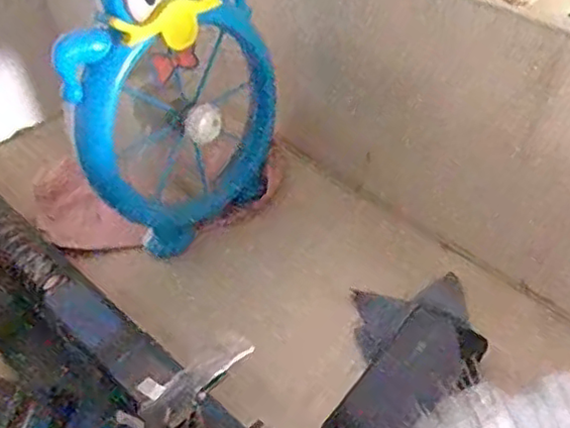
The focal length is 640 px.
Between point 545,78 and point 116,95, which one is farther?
point 116,95

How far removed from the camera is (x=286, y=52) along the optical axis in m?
0.88

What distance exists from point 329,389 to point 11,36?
1005mm

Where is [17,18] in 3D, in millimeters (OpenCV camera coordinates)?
(-487, -353, 1240)

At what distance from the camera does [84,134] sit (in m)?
0.62

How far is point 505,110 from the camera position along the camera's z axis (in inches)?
22.89

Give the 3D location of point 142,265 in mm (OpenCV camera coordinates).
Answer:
(-158, 60, 727)

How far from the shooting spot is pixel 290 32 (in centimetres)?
86.8

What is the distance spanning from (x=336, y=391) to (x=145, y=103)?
330 mm

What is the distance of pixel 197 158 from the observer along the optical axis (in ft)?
2.31

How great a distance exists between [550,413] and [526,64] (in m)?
0.29

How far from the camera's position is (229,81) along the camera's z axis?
0.79 meters

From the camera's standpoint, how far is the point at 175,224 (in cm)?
72.9

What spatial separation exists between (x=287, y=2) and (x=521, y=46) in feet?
1.27

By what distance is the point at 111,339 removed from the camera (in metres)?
0.58

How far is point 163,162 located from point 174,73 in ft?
0.32

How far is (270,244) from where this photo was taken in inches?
29.77

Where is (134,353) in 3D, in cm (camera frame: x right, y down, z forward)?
(-13.3, 12.6, 57.1)

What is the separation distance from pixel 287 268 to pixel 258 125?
0.536ft
